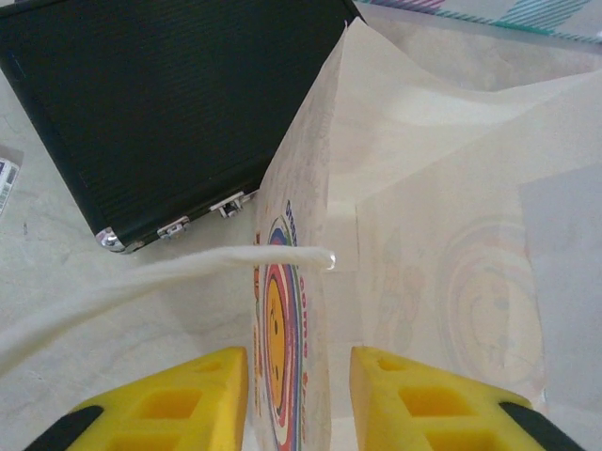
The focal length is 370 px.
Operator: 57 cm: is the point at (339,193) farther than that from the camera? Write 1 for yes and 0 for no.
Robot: 0
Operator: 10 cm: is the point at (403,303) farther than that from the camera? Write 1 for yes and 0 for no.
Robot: 1
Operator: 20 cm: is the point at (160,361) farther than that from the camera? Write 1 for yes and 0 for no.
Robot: 1
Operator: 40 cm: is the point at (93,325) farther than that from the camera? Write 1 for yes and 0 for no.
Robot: 0
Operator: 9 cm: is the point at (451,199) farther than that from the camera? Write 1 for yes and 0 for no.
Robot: 1
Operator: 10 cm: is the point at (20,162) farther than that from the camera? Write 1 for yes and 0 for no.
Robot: 1
